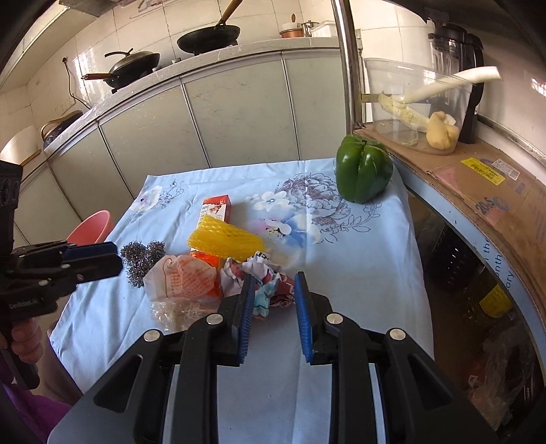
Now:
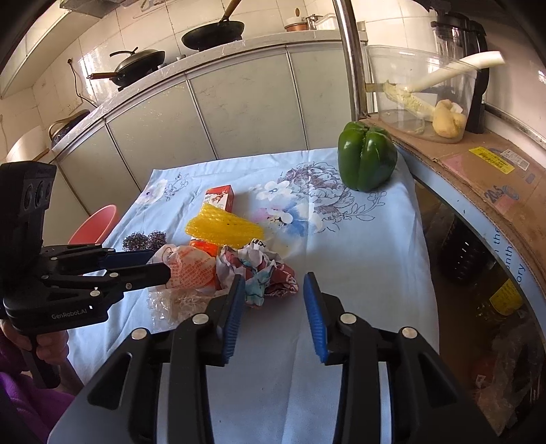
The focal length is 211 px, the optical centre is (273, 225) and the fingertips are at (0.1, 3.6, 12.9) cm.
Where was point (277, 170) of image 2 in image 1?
[274, 180]
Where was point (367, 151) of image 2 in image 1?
[364, 165]
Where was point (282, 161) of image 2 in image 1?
[279, 171]
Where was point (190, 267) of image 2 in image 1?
[191, 276]
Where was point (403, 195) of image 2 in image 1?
[397, 206]
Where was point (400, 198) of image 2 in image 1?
[395, 209]
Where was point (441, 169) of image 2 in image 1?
[434, 182]
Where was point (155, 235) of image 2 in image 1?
[154, 245]
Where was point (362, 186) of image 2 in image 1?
[359, 199]
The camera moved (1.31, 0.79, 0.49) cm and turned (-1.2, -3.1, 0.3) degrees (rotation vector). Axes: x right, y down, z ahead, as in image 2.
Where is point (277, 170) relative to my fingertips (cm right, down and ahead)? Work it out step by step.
Match in image 1: (274, 180)
Lens distortion: small
Without the rotation = (274, 180) rotated by (1.2, 3.1, -0.3) degrees = (285, 175)
Disparity in x = 285 - 277 = 8 px, too small to triangulate
Estimated depth ≈ 33.4 cm
Right of the camera = (x - centre x) * depth / focal length = (277 - 273) * 33.4 / 211 = 0.6 cm
Down from the camera = (y - centre y) * depth / focal length = (170 - 225) * 33.4 / 211 = -8.7 cm
Offset = (right, down, depth) - fingertips = (0.6, -8.7, 33.4) - (0.1, 3.6, 12.9) = (0.5, -12.3, 20.5) cm
Between the fingers? no
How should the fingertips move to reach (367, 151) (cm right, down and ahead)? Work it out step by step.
Match in image 1: (364, 165)
Lens distortion: large, but it has little effect on this depth
Without the rotation = (364, 165) rotated by (1.2, 3.1, -0.3) degrees = (378, 158)
Disparity in x = 378 - 367 = 11 px
Pixels from centre = 378 - 273 = 105 px
Depth = (focal length * move right - pixels from centre * move ahead) / disparity = (211 * 1.31 - 105 * 0.49) / 11 = (276.41 - 51.45) / 11 = 224.96 / 11 = 20.5 cm
Right of the camera ≈ 10.2 cm
Down from the camera ≈ -8.1 cm
Offset = (right, down, depth) - fingertips = (10.2, -8.1, 20.5) - (0.1, 3.6, 12.9) = (10.1, -11.7, 7.6) cm
Between the fingers? no
